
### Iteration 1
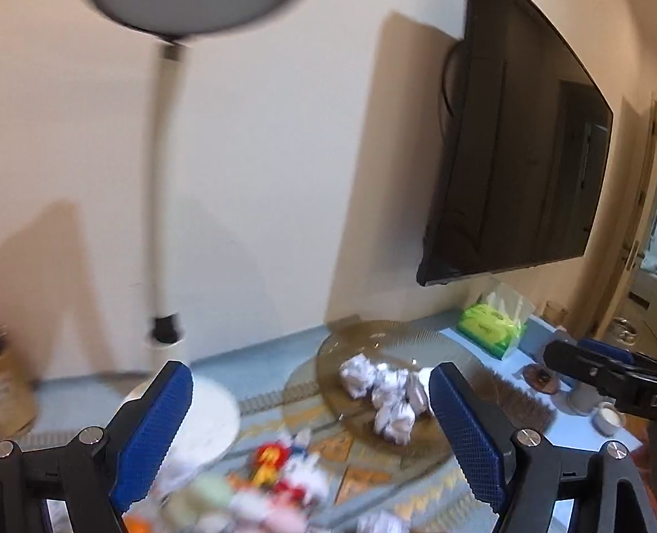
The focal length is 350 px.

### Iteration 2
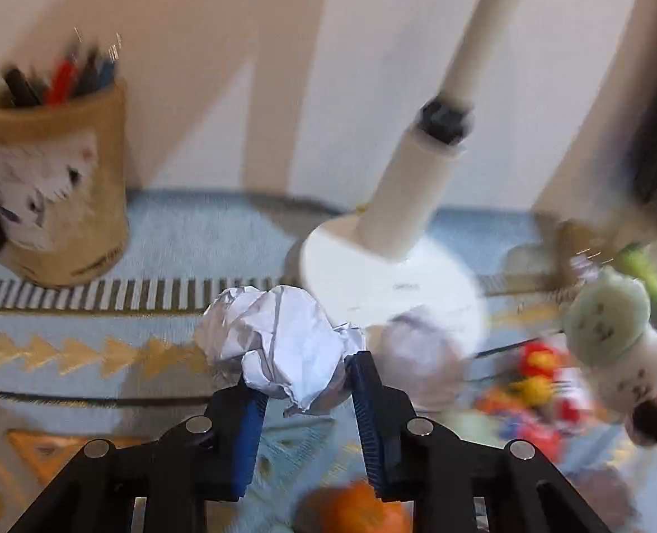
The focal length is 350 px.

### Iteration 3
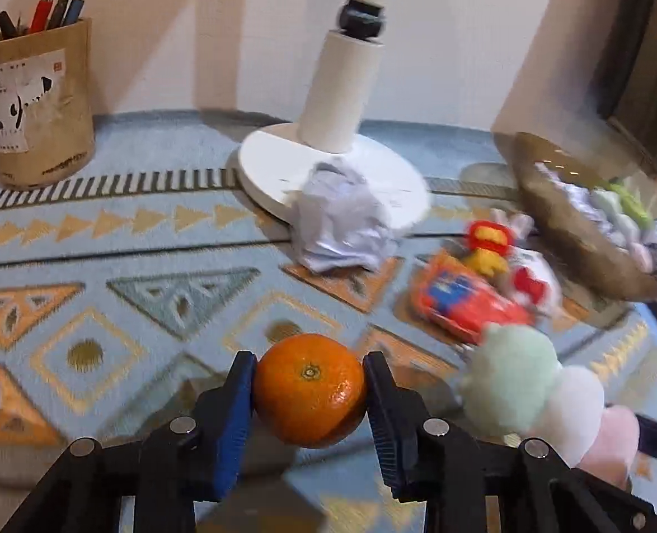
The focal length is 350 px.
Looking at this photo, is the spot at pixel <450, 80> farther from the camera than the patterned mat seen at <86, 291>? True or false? True
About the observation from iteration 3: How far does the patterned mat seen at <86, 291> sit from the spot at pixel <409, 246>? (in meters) distance from the spot at pixel <409, 246> to the patterned mat seen at <86, 291> is roughly 0.211 meters
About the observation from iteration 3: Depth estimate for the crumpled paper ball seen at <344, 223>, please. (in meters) The crumpled paper ball seen at <344, 223> appears at a camera distance of 0.188 meters.
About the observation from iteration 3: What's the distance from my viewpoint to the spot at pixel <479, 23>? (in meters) Measured from the camera, the spot at pixel <479, 23> is 0.293 meters away.
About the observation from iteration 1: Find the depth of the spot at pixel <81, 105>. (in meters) The z-distance from the camera to the spot at pixel <81, 105> is 0.262 meters.
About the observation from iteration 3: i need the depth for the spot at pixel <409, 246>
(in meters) As far as I can tell, the spot at pixel <409, 246> is 0.246 meters from the camera.
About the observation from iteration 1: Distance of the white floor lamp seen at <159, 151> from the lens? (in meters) The image puts the white floor lamp seen at <159, 151> at a depth of 0.267 meters.
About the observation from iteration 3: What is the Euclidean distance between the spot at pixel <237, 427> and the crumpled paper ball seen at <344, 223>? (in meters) From the spot at pixel <237, 427> to the crumpled paper ball seen at <344, 223> it is 0.130 meters.
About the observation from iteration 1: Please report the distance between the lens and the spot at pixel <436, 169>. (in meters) The distance between the lens and the spot at pixel <436, 169> is 0.575 meters.
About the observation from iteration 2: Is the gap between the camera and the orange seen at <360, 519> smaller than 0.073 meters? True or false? False
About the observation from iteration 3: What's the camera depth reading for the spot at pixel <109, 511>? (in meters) Seen from the camera, the spot at pixel <109, 511> lies at a depth of 0.049 meters.
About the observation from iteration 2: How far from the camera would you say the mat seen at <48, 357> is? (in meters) Relative to the camera, the mat seen at <48, 357> sits at a depth of 0.142 meters.
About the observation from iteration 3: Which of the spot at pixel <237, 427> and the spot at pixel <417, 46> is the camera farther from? Between the spot at pixel <237, 427> and the spot at pixel <417, 46>, the greater distance from the camera belongs to the spot at pixel <417, 46>.
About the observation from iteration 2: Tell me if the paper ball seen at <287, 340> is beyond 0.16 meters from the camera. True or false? False
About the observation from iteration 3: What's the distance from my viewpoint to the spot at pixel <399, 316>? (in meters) Seen from the camera, the spot at pixel <399, 316> lies at a depth of 0.198 meters.
